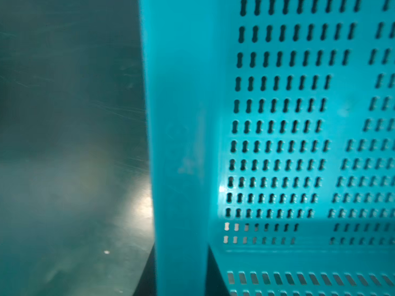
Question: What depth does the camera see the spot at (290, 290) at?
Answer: 180 millimetres

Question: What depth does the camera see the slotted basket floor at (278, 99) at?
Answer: 161 millimetres

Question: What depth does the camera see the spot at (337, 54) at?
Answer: 152 millimetres

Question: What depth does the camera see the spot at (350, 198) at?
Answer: 197 millimetres

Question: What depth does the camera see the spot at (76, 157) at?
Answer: 196 millimetres

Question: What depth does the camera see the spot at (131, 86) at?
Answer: 170 millimetres

